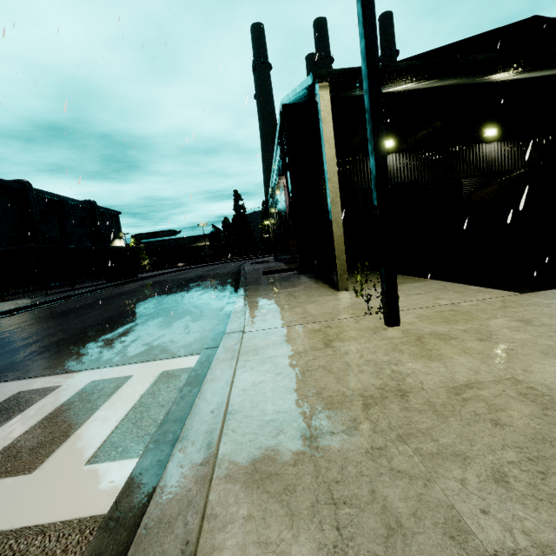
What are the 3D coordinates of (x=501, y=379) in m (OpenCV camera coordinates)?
(1.93, 0.87, 2.40)

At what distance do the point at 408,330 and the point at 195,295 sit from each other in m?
10.0

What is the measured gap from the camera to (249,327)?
498 centimetres

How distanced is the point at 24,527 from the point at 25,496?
35 centimetres

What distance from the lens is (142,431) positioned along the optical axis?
275cm

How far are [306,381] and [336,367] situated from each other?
16.5 inches

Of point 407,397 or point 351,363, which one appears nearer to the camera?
point 407,397

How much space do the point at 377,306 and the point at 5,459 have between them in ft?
17.7

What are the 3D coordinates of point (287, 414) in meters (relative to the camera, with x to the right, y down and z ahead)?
(0.08, 1.12, 2.27)

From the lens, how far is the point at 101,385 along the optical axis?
13.0 feet

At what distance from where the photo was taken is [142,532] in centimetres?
140

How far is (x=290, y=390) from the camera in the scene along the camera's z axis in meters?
2.65

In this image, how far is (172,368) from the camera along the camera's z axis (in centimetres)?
426

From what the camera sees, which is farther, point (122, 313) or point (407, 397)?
point (122, 313)

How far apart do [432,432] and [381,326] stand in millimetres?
2403

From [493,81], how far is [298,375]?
16061mm

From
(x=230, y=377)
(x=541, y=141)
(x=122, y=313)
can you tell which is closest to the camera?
(x=230, y=377)

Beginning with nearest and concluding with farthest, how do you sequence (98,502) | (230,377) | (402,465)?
1. (402,465)
2. (98,502)
3. (230,377)

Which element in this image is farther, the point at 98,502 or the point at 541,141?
the point at 541,141

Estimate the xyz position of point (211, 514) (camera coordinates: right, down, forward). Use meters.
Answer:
(-0.35, 1.26, 1.48)

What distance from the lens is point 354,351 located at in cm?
338

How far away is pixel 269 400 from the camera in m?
2.53

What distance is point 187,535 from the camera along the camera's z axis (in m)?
1.36
